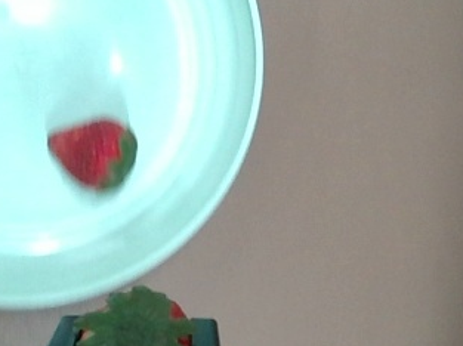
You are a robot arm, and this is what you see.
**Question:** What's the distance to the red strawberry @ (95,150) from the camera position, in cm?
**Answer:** 24.1

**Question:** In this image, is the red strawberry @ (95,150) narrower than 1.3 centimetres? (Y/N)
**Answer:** N.

